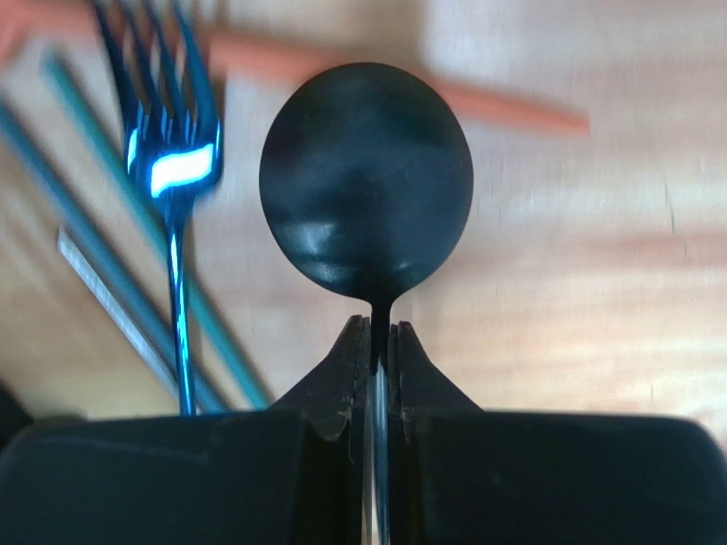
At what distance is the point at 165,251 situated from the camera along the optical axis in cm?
14.8

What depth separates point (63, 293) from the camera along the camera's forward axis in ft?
0.516

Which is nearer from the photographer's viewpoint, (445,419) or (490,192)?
(445,419)

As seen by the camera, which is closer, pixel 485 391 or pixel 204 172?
pixel 204 172

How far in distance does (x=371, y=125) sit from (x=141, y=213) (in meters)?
0.073

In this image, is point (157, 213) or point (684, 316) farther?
point (684, 316)

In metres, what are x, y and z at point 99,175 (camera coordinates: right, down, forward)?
(-0.070, -0.026, 0.132)

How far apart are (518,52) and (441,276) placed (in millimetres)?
70

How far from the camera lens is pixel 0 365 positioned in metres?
0.177

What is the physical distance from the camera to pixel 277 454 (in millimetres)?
34

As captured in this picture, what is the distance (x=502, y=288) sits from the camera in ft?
0.530

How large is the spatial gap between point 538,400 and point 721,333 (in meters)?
0.073

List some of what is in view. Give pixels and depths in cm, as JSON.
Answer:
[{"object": "black spoon", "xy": [366, 182], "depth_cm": 11.1}]

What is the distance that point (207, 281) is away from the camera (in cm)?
15.6

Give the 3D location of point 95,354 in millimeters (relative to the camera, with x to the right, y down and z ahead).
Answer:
(-94, 29, 175)

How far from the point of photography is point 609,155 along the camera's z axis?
5.20 inches

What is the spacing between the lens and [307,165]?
0.112 meters

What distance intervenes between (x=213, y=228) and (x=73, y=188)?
0.038 metres
